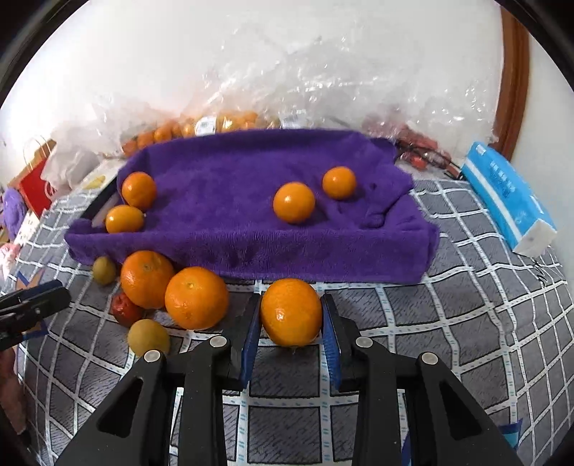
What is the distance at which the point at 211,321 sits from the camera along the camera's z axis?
11.6 centimetres

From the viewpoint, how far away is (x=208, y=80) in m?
0.303

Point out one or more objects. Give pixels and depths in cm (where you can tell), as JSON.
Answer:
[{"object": "red paper bag", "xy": [34, 179]}, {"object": "red fruit", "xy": [124, 310], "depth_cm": 11.3}, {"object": "blue tissue pack", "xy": [509, 201]}, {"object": "purple towel", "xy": [251, 215], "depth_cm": 19.3}]

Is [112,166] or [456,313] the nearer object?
[456,313]

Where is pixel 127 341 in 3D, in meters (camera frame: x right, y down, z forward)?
(-0.115, 0.068, 0.112)

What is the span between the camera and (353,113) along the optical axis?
273mm

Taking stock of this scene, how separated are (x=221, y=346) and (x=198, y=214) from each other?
6.04 inches

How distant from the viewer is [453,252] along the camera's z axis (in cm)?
15.0

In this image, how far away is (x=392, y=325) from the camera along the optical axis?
12.2cm

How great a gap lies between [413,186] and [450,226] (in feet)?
0.255

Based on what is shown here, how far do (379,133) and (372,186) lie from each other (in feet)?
0.491

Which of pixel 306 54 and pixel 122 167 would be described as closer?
pixel 122 167

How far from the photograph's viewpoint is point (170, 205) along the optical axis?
0.210m

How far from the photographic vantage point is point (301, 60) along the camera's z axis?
0.271m

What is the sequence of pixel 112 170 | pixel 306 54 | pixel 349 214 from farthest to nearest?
pixel 112 170 → pixel 306 54 → pixel 349 214

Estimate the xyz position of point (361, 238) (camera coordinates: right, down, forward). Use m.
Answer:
(0.042, -0.004, 0.129)

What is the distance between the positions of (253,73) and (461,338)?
449 mm

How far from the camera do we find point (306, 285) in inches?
4.44
